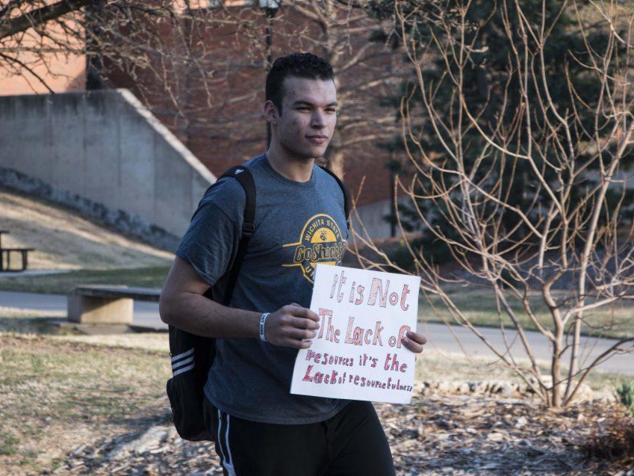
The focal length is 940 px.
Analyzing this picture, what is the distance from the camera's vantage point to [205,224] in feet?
9.16

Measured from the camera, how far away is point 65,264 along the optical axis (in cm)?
2168

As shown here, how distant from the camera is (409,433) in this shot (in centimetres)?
579

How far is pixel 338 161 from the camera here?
2579cm

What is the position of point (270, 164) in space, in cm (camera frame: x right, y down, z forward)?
(-15, -23, 299)

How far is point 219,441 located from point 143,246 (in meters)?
23.7

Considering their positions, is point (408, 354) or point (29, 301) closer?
point (408, 354)

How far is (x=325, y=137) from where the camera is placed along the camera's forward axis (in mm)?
2937

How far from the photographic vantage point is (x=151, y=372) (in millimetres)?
8435

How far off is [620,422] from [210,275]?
3.08m

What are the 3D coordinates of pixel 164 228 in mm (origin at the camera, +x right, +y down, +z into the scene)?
(-4421, -282, 27360)

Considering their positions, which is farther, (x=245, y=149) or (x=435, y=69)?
(x=245, y=149)

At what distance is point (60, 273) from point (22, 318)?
8.17 m

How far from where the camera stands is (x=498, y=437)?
5551 mm

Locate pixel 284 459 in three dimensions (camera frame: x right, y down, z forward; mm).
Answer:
(-100, 674, 2871)

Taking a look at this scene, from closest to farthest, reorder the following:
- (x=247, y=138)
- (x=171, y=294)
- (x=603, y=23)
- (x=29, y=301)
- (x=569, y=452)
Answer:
1. (x=171, y=294)
2. (x=569, y=452)
3. (x=29, y=301)
4. (x=603, y=23)
5. (x=247, y=138)

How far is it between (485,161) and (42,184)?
54.8 feet

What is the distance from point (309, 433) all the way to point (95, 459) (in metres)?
3.28

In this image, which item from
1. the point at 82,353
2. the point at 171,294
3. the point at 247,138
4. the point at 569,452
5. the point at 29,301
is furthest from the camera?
the point at 247,138

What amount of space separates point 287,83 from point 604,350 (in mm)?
8258

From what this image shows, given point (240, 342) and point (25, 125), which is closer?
point (240, 342)

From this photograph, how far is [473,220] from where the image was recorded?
273 inches

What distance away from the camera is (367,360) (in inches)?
116
